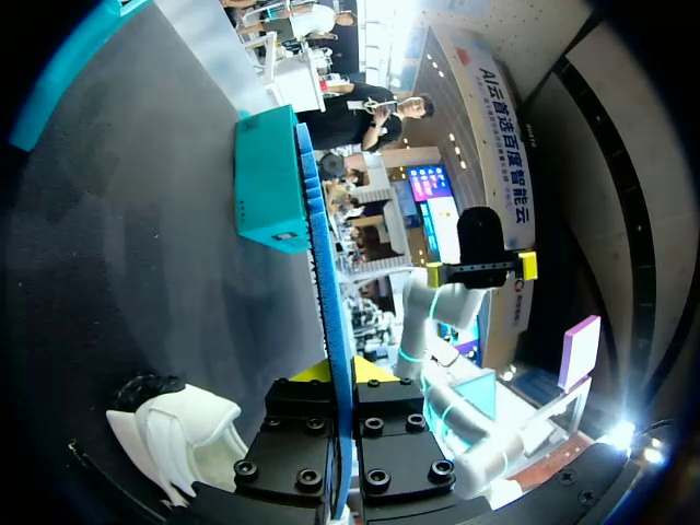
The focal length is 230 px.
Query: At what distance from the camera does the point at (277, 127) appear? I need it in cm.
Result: 42.2 centimeters
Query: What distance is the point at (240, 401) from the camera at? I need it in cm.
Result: 30.1 centimeters
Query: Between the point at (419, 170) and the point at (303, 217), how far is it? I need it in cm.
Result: 744.6 centimeters
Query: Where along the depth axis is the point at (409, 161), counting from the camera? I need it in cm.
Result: 659.2 centimeters
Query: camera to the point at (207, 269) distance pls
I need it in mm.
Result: 305 millimeters
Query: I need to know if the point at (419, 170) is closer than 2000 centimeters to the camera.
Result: Yes
